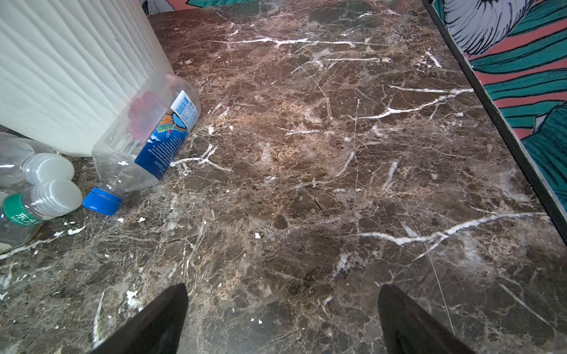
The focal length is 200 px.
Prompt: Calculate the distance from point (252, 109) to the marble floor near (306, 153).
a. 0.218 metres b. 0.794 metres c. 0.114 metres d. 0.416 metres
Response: c

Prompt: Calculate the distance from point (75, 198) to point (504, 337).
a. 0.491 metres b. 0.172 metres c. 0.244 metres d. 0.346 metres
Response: a

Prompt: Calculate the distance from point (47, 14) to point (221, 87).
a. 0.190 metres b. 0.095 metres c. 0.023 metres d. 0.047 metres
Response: a

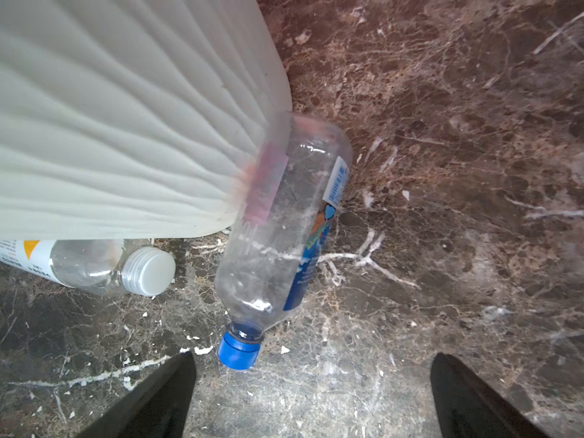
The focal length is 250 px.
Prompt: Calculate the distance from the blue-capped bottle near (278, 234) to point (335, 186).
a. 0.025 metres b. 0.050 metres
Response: b

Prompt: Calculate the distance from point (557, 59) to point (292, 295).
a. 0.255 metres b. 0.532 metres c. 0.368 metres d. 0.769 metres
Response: a

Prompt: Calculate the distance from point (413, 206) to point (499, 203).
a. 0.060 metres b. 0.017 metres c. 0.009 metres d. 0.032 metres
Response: a

